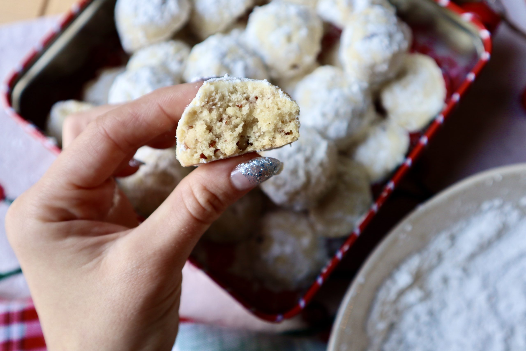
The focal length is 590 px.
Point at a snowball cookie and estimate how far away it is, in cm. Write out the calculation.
Position in the image: (235, 120)
Edge pixels: (177, 134), (298, 106)
Size in pixels = sqrt((298 - 177)^2 + (134 - 106)^2) = 124 px
True size: about 3.7 cm
Distance = focal length * true size / size in pixels = 590 * 3.7 / 124 = 17.6 cm
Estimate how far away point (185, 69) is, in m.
0.263
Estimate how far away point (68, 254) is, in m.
0.198
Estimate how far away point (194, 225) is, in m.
0.187
